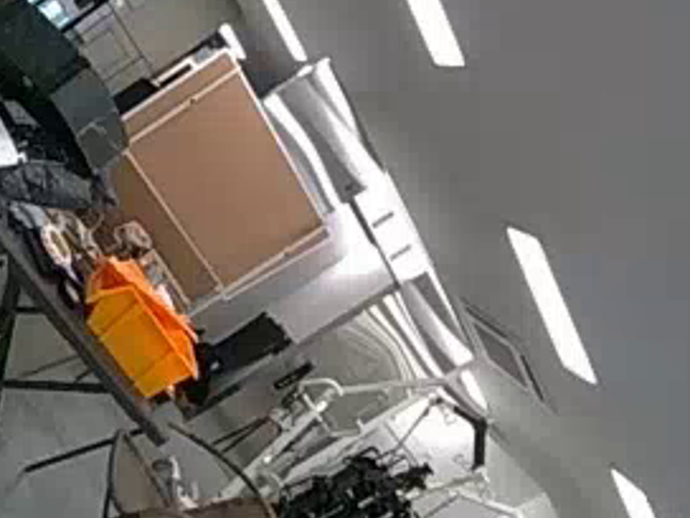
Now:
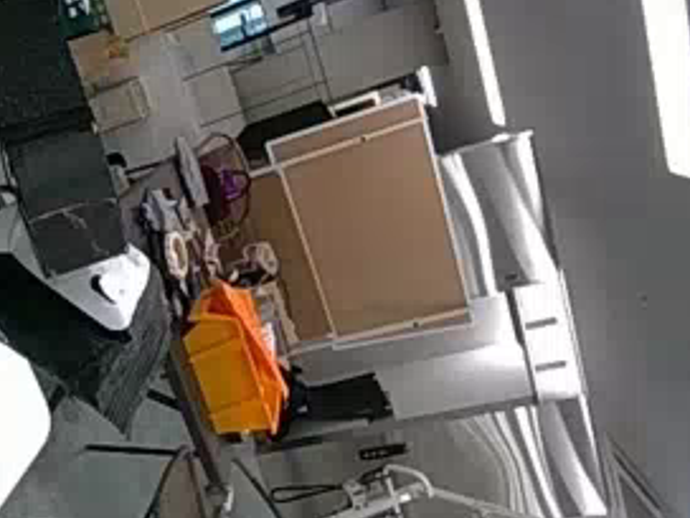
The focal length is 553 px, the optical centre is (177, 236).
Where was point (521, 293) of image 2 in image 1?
[360, 199]
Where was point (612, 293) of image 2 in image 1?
[426, 176]
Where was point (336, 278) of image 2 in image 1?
[206, 234]
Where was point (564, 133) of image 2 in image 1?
[353, 53]
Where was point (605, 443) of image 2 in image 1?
[456, 301]
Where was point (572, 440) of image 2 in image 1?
[432, 308]
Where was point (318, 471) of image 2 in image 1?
[245, 413]
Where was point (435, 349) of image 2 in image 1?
[308, 271]
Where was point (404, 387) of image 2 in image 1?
[293, 314]
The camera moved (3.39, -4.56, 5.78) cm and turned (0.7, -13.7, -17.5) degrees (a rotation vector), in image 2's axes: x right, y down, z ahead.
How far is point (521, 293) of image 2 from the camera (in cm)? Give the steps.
In image 1: (360, 199)
Lens distortion: small
Without the rotation = (360, 199) rotated by (-0.7, 13.7, 17.5) degrees = (523, 287)
Disparity in y = 287 − 293 = -6 px, too small to triangulate
Depth ≈ 398.2 cm
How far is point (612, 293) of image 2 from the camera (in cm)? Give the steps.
In image 1: (426, 176)
Lens distortion: small
Without the rotation = (426, 176) rotated by (-0.7, 13.7, 17.5) degrees = (613, 286)
Disparity in y = 286 − 293 = -7 px, too small to triangulate
Depth ≈ 367.3 cm
